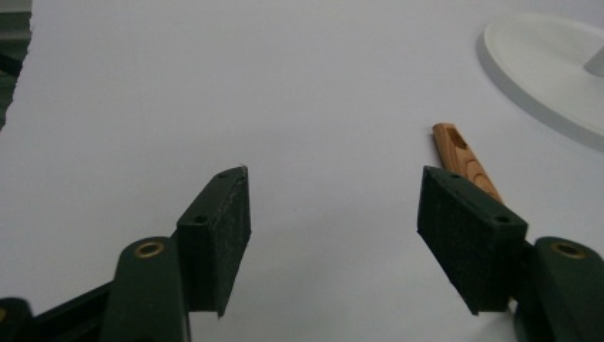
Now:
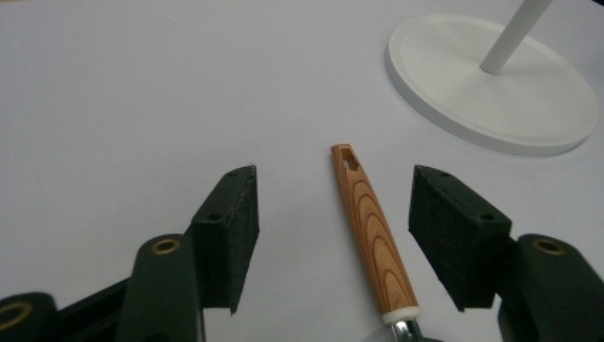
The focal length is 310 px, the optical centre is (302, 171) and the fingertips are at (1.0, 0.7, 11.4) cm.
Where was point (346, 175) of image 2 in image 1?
[456, 154]
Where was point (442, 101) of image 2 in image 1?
[545, 96]
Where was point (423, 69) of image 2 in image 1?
[522, 63]
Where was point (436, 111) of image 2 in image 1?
[540, 104]
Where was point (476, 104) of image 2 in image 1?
[582, 103]
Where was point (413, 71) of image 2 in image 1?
[512, 64]
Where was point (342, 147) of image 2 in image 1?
[447, 126]
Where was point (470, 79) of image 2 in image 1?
[574, 78]
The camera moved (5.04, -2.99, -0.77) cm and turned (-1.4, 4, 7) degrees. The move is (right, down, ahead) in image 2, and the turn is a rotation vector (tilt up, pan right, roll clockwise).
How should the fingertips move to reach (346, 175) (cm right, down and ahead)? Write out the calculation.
Same point in image 1: (456, 154)
Lens distortion: small
Without the rotation = (456, 154) rotated by (1.4, -4, -7) degrees = (427, 130)
Shift in x = 427 - 346 = 81 px
Pixels from centre = 427 - 302 = 125 px
Depth = (focal length * move right - pixels from centre * move ahead) / shift = (310 * 5.04 - 125 * (-0.77)) / 81 = (1562.4 - (-96.25)) / 81 = 1658.65 / 81 = 20.5 cm
Right of the camera = (x - centre x) * depth / focal length = (346 - 302) * 20.5 / 310 = 2.9 cm
Down from the camera = (y - centre y) * depth / focal length = (175 - 171) * 20.5 / 310 = 0.3 cm
Offset = (right, down, depth) - fingertips = (2.9, 0.3, 20.5) - (1.0, 0.7, 11.4) = (1.9, -0.4, 9.1) cm
Would closing now pinch that exact spot? no
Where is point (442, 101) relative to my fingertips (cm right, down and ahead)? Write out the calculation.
Same point in image 1: (545, 96)
Lens distortion: small
Without the rotation = (545, 96) rotated by (1.4, -4, -7) degrees = (503, 65)
Shift in x = 503 - 442 = 61 px
Pixels from centre = 503 - 302 = 201 px
Depth = (focal length * move right - pixels from centre * move ahead) / shift = (310 * 5.04 - 201 * (-0.77)) / 61 = (1562.4 - (-154.77)) / 61 = 1717.17 / 61 = 28.2 cm
Right of the camera = (x - centre x) * depth / focal length = (442 - 302) * 28.2 / 310 = 12.7 cm
Down from the camera = (y - centre y) * depth / focal length = (101 - 171) * 28.2 / 310 = -6.4 cm
Offset = (right, down, depth) - fingertips = (12.7, -6.4, 28.2) - (1.0, 0.7, 11.4) = (11.7, -7.1, 16.8) cm
Would closing now pinch that exact spot? no
